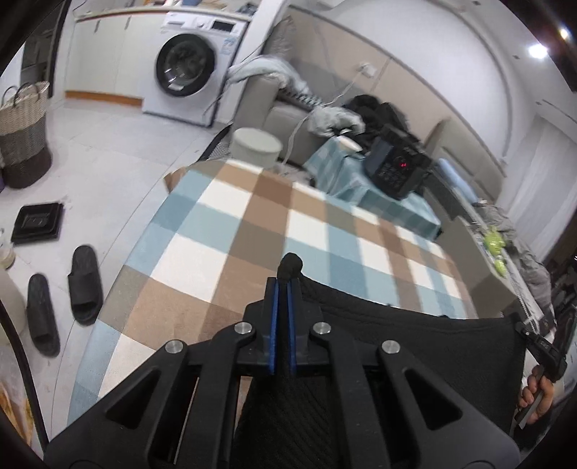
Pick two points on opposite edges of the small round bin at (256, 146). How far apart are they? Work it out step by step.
True span ≈ 29.1 cm
Edge pixels: (231, 139), (279, 154)
Apparent span = √((279 − 231)² + (154 − 139)²) = 50 px
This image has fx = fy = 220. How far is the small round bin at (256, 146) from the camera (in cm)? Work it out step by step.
Depth = focal length × true span ÷ apparent span = 220 × 29.1 ÷ 50 = 128.0 cm
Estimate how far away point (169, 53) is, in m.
1.073
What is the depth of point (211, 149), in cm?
137.7
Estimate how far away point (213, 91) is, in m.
1.386
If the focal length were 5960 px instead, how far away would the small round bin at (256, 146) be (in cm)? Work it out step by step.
Depth = focal length × true span ÷ apparent span = 5960 × 29.1 ÷ 50 = 3468.7 cm
